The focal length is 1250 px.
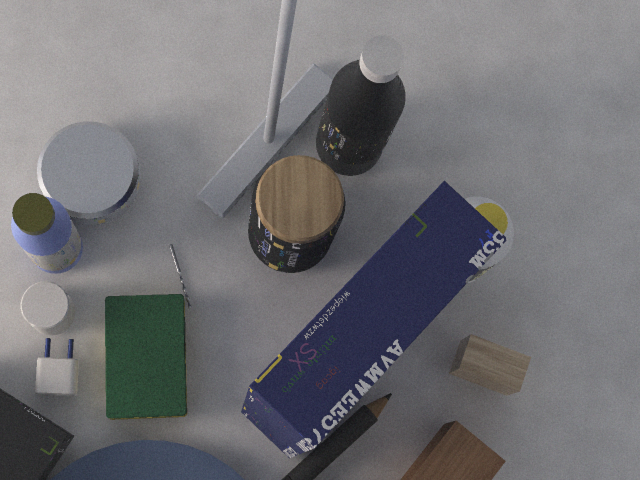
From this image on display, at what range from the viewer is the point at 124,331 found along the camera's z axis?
40.95 inches

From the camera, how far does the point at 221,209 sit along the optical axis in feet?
3.545

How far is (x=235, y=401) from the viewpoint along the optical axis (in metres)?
1.062

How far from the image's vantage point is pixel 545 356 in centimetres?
109.1

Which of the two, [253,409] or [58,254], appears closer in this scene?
[253,409]

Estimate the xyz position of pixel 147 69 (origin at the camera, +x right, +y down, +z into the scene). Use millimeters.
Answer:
(-153, -151, 1112)

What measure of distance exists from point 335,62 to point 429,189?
14.3cm

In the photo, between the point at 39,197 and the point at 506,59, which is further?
the point at 506,59

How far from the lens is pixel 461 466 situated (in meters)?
1.010

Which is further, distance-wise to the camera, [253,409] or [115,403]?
[115,403]

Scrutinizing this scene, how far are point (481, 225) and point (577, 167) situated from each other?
0.339m

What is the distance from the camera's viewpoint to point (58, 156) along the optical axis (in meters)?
1.054

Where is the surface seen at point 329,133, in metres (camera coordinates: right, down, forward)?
(0.008, -0.087, 1.025)

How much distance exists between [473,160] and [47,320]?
39.7 centimetres

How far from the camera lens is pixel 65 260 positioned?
3.386 ft

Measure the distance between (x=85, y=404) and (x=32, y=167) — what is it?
211 mm

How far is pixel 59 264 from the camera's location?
1034 mm

